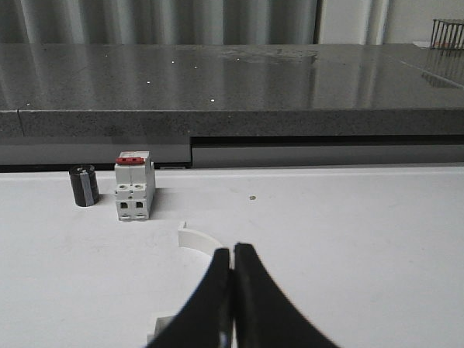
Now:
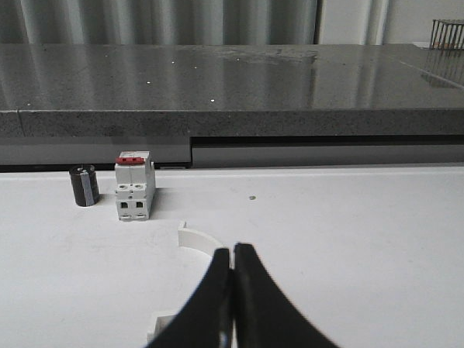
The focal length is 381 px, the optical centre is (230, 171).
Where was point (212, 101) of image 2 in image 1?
[212, 101]
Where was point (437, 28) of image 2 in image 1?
[437, 28]
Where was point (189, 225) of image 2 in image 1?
[189, 226]
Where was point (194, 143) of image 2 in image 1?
[194, 143]
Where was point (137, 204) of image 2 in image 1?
[137, 204]
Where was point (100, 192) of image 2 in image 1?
[100, 192]
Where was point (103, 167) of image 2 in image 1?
[103, 167]
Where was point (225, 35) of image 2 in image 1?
[225, 35]
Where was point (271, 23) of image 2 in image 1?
[272, 23]
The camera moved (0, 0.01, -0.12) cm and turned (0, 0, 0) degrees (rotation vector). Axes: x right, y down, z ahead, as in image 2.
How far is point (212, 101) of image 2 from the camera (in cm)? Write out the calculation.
In image 1: (212, 101)
Lens distortion: small
Corrected for the turn = (212, 101) rotated by (0, 0, 0) degrees = (212, 101)
Parallax in x = 212 - 212 = 0 px, too small to triangulate
Estimated depth ≈ 56.3 cm
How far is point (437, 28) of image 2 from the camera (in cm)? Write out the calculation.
In image 1: (437, 28)
Lens distortion: small
Corrected for the turn = (437, 28) rotated by (0, 0, 0) degrees = (437, 28)
Parallax in x = 437 - 437 = 0 px, too small to triangulate
Estimated depth ≈ 105.0 cm
